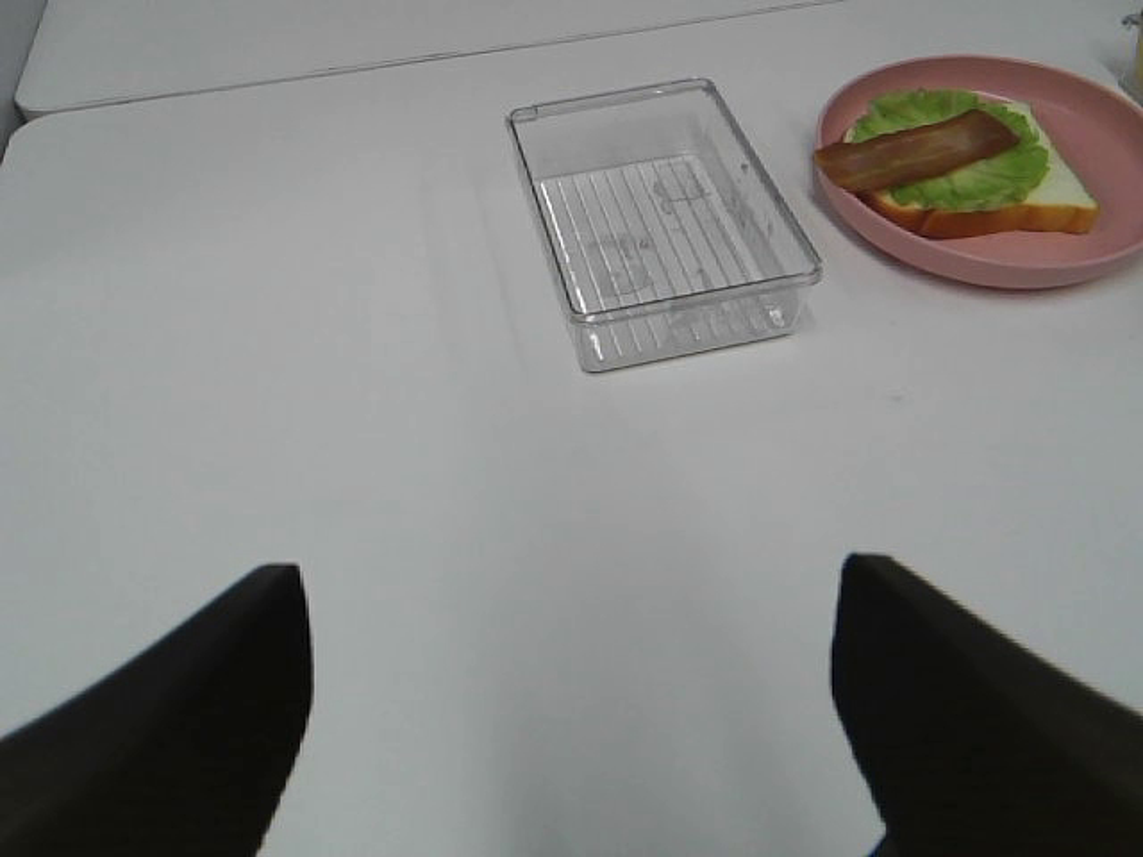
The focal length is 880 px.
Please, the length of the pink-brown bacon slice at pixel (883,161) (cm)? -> Probably 12 centimetres.
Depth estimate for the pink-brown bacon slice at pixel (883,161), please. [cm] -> Depth: 53 centimetres.
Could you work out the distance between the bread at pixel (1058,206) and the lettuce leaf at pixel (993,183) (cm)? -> Around 4 centimetres.
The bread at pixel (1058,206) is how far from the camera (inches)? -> Close to 20 inches.
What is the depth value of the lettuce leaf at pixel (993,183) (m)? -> Approximately 0.52 metres.
